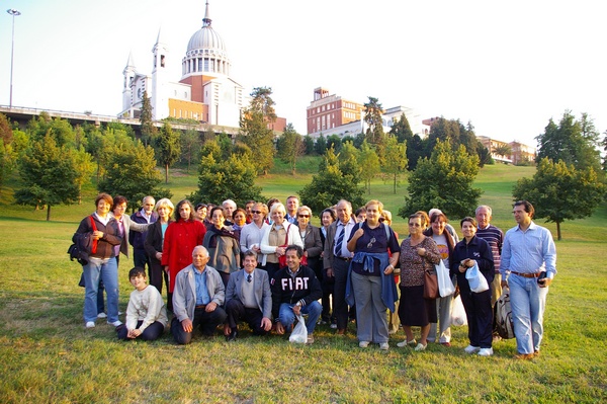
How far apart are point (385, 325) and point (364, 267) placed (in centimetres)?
88

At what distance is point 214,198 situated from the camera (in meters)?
30.7

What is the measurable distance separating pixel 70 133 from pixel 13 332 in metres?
50.8

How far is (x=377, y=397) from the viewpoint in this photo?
4.23 meters

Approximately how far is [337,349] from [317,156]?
63.1 meters

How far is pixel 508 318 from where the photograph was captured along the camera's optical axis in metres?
5.78

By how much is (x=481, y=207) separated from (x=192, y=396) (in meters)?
5.09

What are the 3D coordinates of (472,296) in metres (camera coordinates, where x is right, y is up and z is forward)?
(2.39, -1.33, 5.87)

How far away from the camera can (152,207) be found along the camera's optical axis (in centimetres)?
803

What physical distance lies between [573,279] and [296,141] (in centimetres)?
4871

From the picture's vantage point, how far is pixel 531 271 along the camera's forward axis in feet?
18.1

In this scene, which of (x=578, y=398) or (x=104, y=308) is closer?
(x=578, y=398)

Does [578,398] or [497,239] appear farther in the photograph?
[497,239]

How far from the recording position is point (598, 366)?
5125mm

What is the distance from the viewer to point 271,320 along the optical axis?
20.9ft

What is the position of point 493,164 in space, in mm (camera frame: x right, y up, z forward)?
(31499, 6216, 69125)

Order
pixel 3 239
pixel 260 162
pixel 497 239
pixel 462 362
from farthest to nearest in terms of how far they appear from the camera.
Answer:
pixel 260 162 → pixel 3 239 → pixel 497 239 → pixel 462 362

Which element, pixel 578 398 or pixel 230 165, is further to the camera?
pixel 230 165

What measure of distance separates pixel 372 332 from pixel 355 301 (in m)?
0.50

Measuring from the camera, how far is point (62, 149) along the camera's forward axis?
118 ft

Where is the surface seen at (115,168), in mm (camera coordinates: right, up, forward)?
(-14624, 2601, 32438)

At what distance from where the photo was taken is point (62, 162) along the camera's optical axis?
3372cm

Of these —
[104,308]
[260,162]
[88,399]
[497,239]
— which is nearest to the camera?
[88,399]
